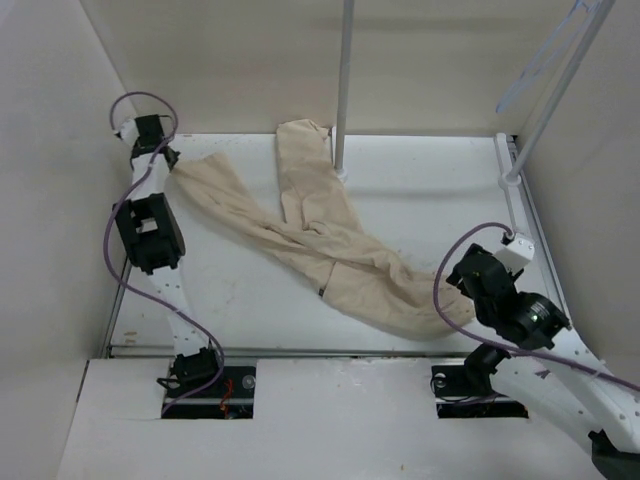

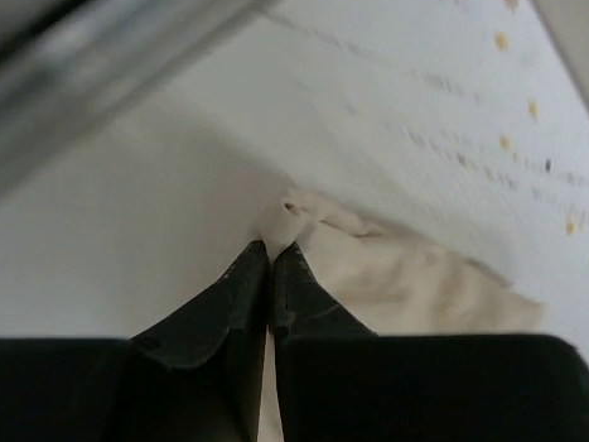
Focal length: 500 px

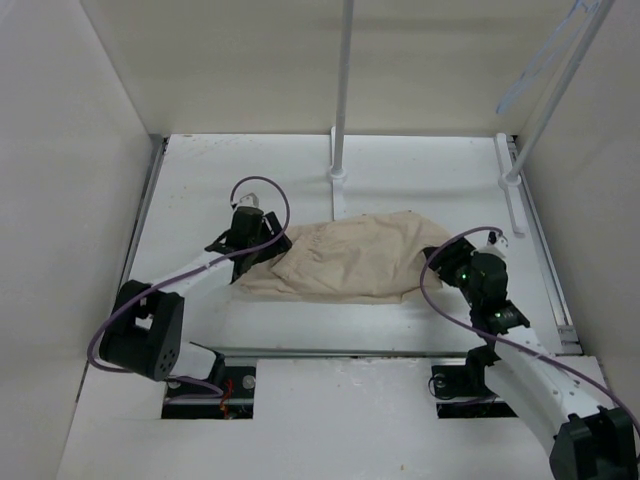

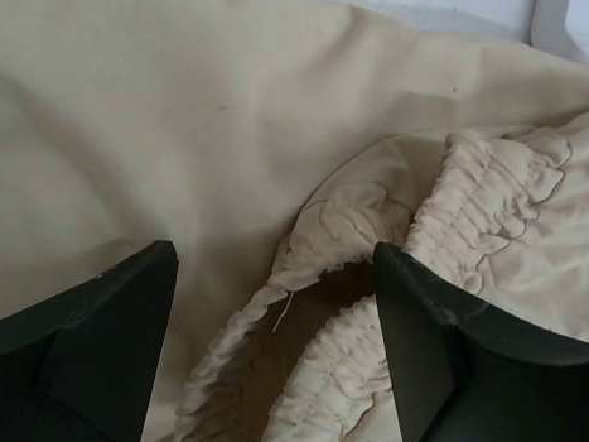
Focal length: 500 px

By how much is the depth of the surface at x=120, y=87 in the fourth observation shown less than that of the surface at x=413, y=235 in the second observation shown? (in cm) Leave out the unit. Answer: 11.1
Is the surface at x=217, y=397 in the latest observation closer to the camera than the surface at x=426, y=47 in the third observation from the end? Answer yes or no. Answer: Yes.
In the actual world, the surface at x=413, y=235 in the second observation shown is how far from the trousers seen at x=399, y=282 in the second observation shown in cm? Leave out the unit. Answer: 2.9
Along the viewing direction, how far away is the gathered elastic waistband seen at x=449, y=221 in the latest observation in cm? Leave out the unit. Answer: 16.5
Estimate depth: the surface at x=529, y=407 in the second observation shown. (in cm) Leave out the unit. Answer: 3.2
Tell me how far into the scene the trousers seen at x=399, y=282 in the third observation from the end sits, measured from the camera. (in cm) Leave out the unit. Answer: 23.3
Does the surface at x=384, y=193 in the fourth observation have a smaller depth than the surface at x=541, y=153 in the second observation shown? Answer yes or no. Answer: Yes.
